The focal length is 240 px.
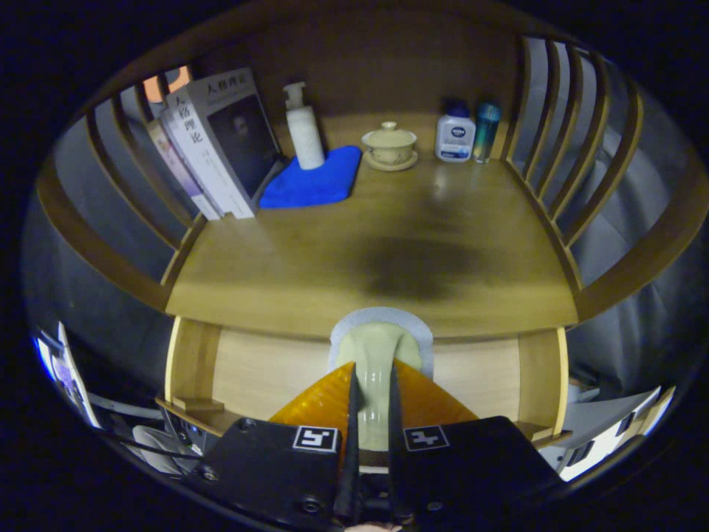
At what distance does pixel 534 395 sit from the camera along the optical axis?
0.608 feet

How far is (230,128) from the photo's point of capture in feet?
0.75

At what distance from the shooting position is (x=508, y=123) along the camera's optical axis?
0.26 metres

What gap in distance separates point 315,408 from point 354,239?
0.22m

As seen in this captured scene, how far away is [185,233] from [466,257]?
40.8 cm

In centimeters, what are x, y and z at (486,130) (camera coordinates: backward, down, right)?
(-27.9, -25.7, 20.6)

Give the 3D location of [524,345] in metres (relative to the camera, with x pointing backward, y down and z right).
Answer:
(-0.242, 0.124, 0.227)

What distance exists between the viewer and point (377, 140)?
298 mm

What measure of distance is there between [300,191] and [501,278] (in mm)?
286

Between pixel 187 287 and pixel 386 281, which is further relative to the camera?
pixel 187 287

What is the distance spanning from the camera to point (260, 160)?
0.33 meters

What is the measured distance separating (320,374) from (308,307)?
0.468ft

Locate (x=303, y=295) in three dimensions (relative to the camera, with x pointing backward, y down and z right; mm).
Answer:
(-241, 35, -53)

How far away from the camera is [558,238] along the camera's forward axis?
0.690 ft

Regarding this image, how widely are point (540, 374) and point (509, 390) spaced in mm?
60

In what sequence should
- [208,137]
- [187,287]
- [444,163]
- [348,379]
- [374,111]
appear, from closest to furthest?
[348,379]
[208,137]
[187,287]
[374,111]
[444,163]

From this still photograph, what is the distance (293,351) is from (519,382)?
1.092 ft

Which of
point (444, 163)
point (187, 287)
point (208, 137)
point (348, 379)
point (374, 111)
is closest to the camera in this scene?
point (348, 379)

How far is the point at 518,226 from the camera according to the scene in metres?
0.25

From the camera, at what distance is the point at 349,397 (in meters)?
0.09

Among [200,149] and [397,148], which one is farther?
[397,148]

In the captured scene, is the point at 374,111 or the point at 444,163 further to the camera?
the point at 444,163

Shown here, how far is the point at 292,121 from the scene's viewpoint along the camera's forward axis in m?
0.29
